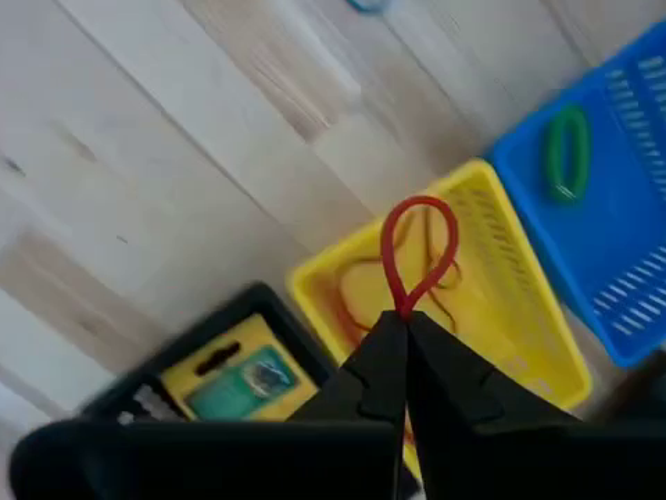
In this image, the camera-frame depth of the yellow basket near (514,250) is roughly 234 mm.
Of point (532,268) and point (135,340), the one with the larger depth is point (135,340).
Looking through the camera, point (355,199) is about 268 mm away.
